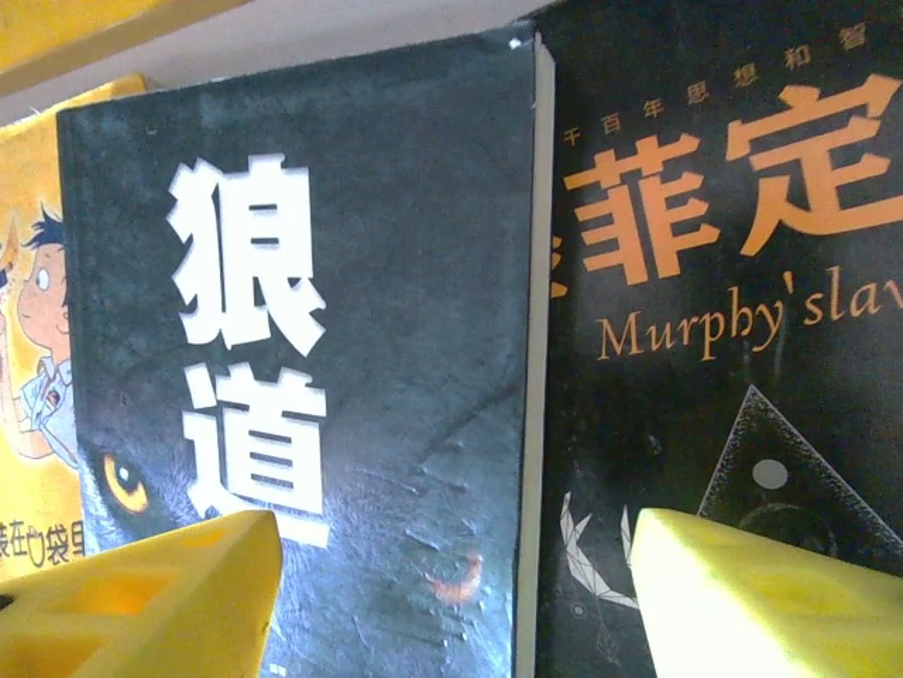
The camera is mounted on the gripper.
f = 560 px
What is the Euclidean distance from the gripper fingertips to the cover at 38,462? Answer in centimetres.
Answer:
19.1 centimetres in a straight line.
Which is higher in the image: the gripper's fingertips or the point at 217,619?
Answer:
The gripper's fingertips are higher in the image.
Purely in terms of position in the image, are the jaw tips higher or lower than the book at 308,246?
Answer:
The jaw tips are lower in the image.
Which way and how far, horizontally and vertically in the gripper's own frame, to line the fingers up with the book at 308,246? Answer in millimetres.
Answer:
The sideways and vertical offset from the gripper's axis to the book at 308,246 is 33 millimetres left and 35 millimetres up.
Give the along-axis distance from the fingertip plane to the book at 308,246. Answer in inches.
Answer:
Close to 1.9 inches.
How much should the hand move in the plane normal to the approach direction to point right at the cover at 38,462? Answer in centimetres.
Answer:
Move the gripper 15.6 centimetres left and 6.1 centimetres down.
